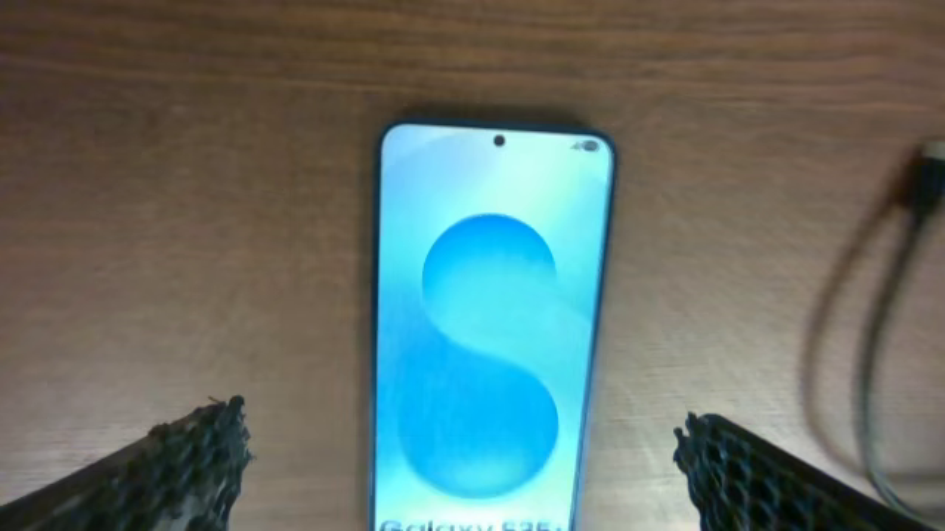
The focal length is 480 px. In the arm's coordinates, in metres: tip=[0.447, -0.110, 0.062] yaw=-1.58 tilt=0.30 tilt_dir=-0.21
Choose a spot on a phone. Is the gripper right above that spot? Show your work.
Phone: pixel (493, 198)
Going straight down, the gripper lands at: (459, 336)
Gap right in the picture ≈ 0.011 m
Gap up in the picture ≈ 0.045 m
Picture right, in the arm's axes = (cos(yaw), sin(yaw)) = (cos(-1.58), sin(-1.58)) = (-0.009, -1.000)
Picture up, in the arm's axes = (-sin(yaw), cos(yaw)) = (1.000, -0.009)
Move = gap right × picture right + gap up × picture up = 0.011 × (-0.009, -1.000) + 0.045 × (1.000, -0.009) = (0.045, -0.011) m
New position = tip + move = (0.447, -0.110) + (0.045, -0.011) = (0.492, -0.121) m
Length of the move = √(0.045² + (-0.011)²) = 0.046 m
Lined up (within 0.02 m)? 0.046 ≥ 0.02, so no
